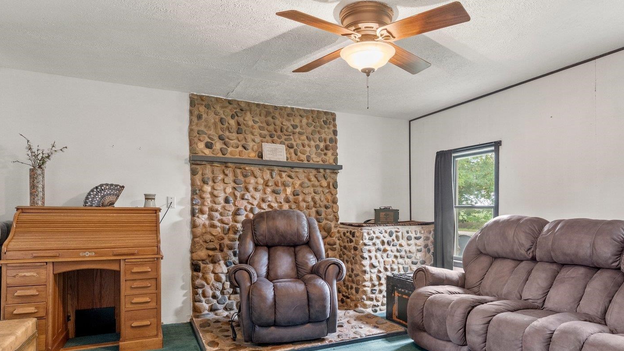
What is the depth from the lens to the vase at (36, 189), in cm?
317.3
